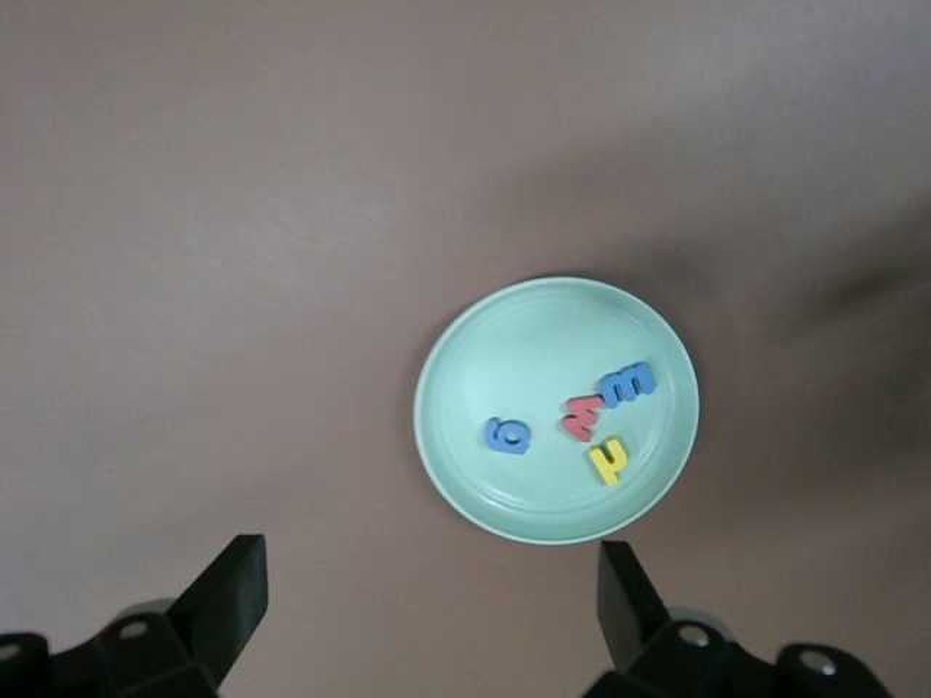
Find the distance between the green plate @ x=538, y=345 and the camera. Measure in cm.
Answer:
40.6 cm
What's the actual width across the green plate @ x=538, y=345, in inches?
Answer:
7.9 in
